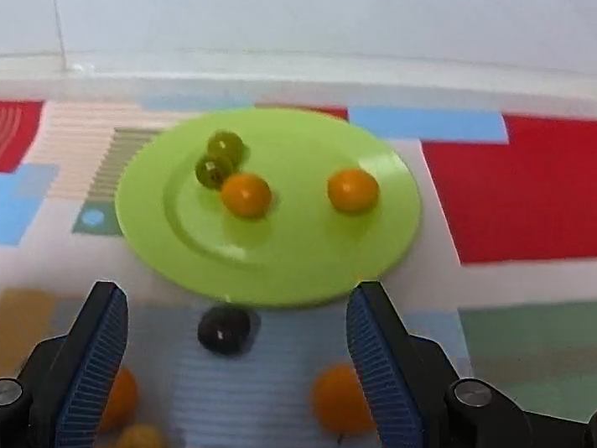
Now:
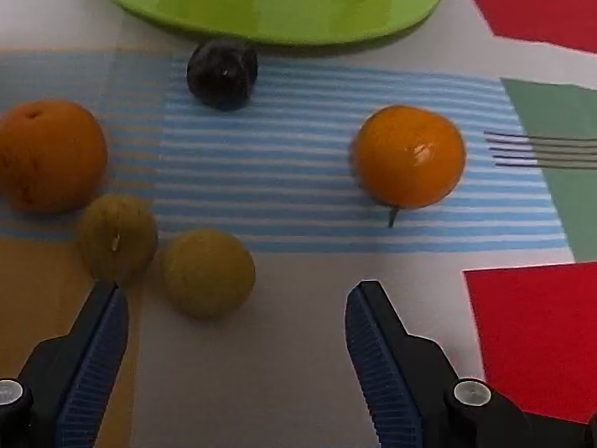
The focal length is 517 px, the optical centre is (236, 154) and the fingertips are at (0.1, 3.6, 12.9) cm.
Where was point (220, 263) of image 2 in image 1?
out of view
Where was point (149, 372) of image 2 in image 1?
out of view
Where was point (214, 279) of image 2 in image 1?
out of view
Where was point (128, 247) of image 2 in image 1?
out of view
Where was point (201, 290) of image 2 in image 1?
out of view
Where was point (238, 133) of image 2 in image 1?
[238, 375]
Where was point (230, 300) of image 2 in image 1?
out of view
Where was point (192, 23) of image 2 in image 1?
[207, 287]
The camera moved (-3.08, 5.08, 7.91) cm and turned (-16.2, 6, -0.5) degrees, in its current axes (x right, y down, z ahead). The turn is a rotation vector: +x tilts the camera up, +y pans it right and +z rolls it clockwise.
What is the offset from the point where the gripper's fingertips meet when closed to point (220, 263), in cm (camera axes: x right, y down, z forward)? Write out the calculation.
Match in image 1: out of view, so can't triangulate
Depth by eye ≈ 14.6 cm
Right of the camera = (x - centre x) · depth / focal length = (220 - 236) · 14.6 / 517 = -0.5 cm
Down from the camera = (y - centre y) · depth / focal length = (263 - 154) · 14.6 / 517 = 3.1 cm
From the fingertips = (right, down, depth) - fingertips = (-0.5, 3.1, 14.6) - (0.1, 3.6, 12.9) = (-0.6, -0.5, 1.7) cm
If I closed now, would that point be between the fingertips? no
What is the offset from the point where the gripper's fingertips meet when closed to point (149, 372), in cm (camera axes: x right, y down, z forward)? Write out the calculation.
Match in image 1: out of view, so can't triangulate
Depth by eye ≈ 14.5 cm
Right of the camera ≈ -2.6 cm
Down from the camera ≈ 6.6 cm
From the fingertips = (right, down, depth) - fingertips = (-2.6, 6.6, 14.5) - (0.1, 3.6, 12.9) = (-2.7, 3.0, 1.6) cm
If I closed now, would that point be between the fingertips? no
